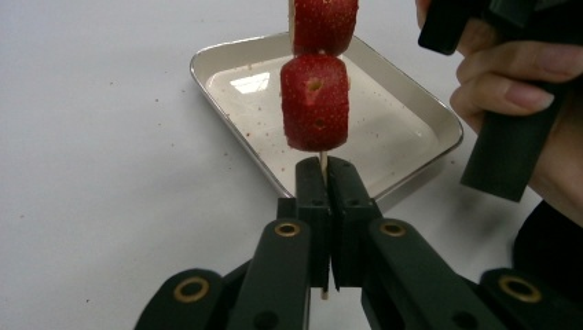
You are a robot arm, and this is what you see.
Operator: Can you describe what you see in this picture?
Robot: A dark gripper holds a thin stick with red pieces on it above a shallow, pale tray on a white surface, with a person's hand holding a dark object at the right.
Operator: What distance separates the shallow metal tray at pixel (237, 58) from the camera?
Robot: The depth is 0.22 metres.
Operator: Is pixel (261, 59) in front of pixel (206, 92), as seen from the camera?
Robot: no
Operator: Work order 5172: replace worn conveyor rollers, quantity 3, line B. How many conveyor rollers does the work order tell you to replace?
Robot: The work order says to replace 3 conveyor rollers.
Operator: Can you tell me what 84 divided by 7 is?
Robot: It's 12.
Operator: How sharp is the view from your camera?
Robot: Somewhat soft and slightly grainy.
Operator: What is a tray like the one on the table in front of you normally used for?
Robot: It is normally used for holding or carrying food or small items.
